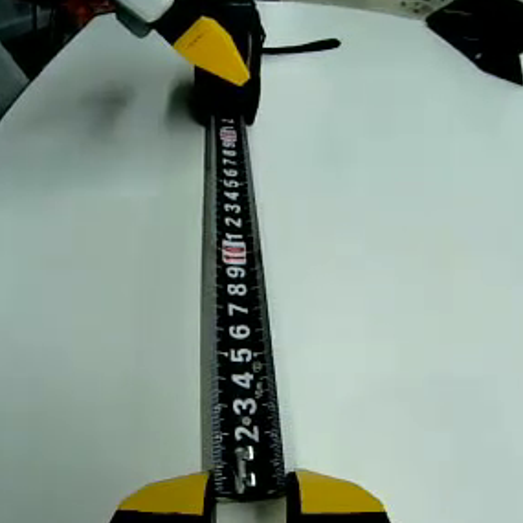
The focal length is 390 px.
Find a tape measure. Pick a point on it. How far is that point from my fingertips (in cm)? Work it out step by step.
Where the fingertips would meet: at (262, 459), depth ~ 12.5 cm
Tape measure: at (244, 411), depth ~ 12.4 cm
Ahead = object depth - fingertip depth = 12.4 - 12.5 = -0.1 cm
Right of the fingertips ~ -0.6 cm
Down from the fingertips ~ -1.8 cm
Total distance = sqrt(ahead**2 + right**2 + down**2) = sqrt((-0.1)**2 + (-0.6)**2 + (-1.8)**2) = 1.9 cm
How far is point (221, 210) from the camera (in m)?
0.18
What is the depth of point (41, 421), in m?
0.13
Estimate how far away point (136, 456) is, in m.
0.13
